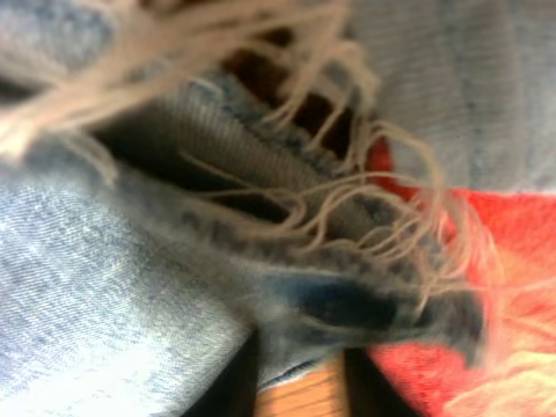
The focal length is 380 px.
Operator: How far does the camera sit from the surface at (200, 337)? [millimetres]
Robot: Approximately 91 mm.
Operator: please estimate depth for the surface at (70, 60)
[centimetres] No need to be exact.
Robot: 6 cm from the camera.
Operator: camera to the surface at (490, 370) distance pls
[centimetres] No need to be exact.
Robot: Roughly 10 cm from the viewpoint.
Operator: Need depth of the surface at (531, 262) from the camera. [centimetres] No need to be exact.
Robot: 7 cm.
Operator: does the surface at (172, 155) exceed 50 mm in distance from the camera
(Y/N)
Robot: Y
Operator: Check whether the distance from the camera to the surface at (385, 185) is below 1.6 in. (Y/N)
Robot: N
